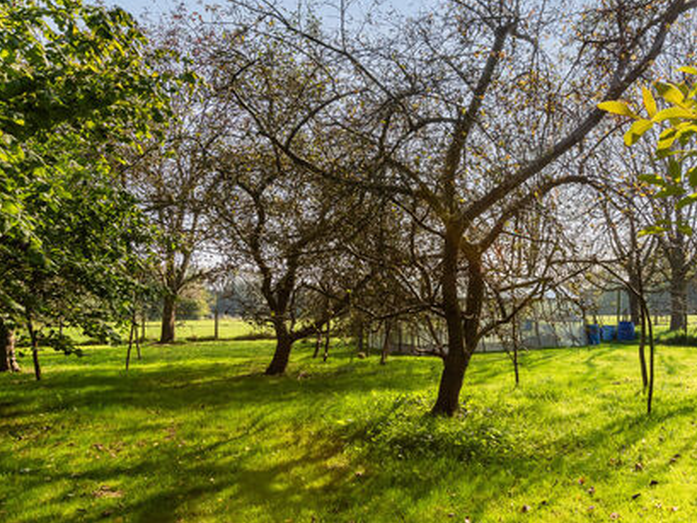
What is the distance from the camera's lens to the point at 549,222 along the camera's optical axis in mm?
8010

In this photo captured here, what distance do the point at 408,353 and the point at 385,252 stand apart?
15271 millimetres

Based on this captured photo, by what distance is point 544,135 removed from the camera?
765cm

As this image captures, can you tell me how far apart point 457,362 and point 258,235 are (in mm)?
5433

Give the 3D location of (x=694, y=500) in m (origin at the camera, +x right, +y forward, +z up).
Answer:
(4.24, 5.17, -2.90)

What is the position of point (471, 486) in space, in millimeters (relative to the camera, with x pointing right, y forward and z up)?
(1714, 6337, -3068)

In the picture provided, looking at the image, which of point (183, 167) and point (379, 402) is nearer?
point (379, 402)

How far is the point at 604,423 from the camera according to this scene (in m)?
8.42

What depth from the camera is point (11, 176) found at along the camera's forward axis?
598 cm

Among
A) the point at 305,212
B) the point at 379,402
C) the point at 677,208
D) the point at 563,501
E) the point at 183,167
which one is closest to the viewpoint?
the point at 677,208

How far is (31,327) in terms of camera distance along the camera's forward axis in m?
8.21

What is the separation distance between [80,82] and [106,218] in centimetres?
278

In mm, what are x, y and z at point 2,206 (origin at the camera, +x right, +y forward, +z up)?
(-3168, 5649, 445)

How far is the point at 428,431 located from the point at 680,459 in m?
3.98

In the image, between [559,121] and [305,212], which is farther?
[305,212]

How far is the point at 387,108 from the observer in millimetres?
7388

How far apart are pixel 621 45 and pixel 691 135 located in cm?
580

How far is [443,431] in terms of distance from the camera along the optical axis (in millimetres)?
8134

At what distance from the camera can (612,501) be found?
17.9ft

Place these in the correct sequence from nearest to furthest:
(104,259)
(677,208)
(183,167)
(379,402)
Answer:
(677,208) → (104,259) → (379,402) → (183,167)

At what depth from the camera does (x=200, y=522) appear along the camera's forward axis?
6033mm

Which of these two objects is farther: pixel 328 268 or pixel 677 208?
pixel 328 268

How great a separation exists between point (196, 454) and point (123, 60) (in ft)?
19.5
